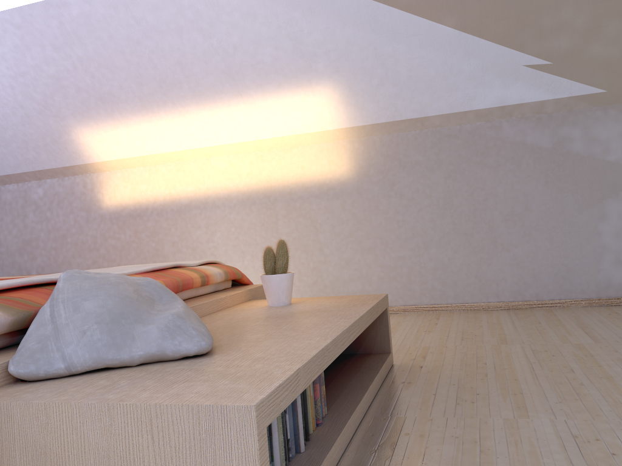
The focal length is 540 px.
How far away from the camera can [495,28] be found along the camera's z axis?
310 centimetres

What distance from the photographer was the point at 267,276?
2.19 metres

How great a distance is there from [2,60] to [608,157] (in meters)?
4.10

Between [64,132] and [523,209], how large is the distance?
134 inches

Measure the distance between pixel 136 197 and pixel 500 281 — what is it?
2807 millimetres

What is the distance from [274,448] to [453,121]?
288 cm

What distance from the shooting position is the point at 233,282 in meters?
2.79

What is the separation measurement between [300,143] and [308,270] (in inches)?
36.3

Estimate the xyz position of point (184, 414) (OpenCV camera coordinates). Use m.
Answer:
(-0.22, 0.32, 0.94)

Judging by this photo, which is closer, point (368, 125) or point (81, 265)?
point (368, 125)

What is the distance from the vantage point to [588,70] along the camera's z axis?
3.19m

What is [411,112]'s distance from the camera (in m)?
3.57

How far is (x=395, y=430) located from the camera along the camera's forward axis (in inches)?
61.4

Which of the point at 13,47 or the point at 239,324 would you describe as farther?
the point at 13,47

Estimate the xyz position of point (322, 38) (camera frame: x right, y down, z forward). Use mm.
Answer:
(69, -1195, 3306)

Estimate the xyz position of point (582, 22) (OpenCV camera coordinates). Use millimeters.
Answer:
(1514, -1178, 3006)

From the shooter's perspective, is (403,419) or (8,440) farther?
(403,419)

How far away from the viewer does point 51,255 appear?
4.55m

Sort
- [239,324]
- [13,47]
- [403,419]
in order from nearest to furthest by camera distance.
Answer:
[403,419] → [239,324] → [13,47]

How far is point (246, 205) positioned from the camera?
159 inches

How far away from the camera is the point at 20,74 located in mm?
3841

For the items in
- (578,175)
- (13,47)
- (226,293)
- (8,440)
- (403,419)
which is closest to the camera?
(8,440)

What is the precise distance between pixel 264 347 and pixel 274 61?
251cm
